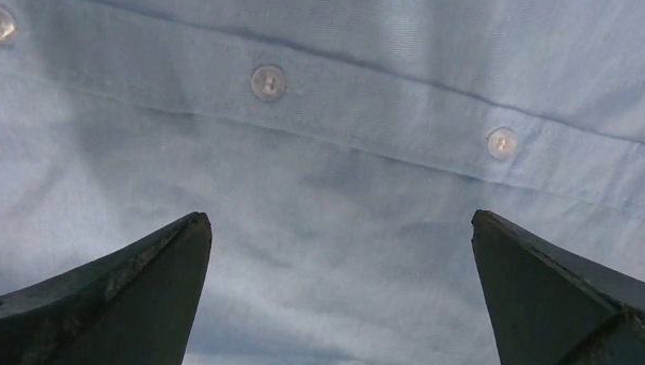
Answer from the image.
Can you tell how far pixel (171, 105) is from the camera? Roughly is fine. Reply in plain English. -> Approximately 6 in.
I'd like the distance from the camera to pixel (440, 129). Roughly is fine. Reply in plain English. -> 7 in.
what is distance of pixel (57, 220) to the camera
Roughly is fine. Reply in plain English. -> Pixel (57, 220) sits about 7 in away.
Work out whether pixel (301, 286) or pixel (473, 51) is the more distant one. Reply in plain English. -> That would be pixel (301, 286).
